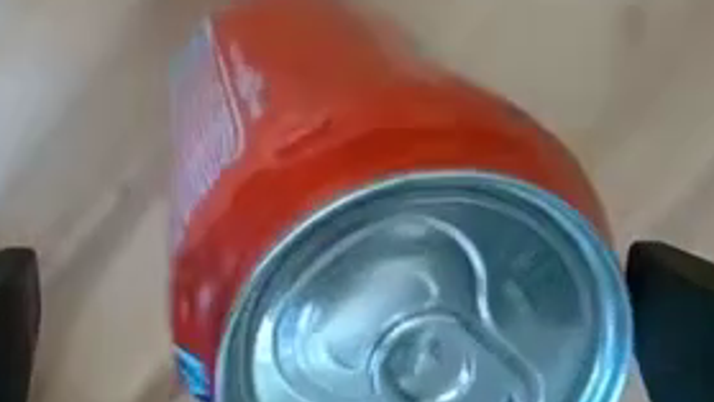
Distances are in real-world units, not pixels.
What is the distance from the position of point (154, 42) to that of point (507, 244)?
134mm

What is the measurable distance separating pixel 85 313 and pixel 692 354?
176 mm

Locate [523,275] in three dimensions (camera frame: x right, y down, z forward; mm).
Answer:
(19, 8, 100)

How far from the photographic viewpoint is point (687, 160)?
25.3cm

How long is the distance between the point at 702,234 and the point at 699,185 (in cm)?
1.6

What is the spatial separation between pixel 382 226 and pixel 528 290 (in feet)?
0.067

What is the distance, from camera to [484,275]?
100mm

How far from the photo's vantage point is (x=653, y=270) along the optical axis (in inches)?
4.08

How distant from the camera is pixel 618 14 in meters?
0.230

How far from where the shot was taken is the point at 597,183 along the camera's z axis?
0.249 meters

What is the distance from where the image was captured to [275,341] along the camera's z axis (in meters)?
0.095

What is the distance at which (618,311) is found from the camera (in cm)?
10.3

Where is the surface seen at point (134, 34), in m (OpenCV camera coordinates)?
(-0.057, -0.042, 0.203)

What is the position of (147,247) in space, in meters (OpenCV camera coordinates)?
(-0.059, 0.013, 0.226)

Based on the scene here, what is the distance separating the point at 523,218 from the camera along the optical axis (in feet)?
0.317

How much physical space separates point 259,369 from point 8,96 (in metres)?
0.139

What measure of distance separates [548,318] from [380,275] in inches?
0.85

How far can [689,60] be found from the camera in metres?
0.240
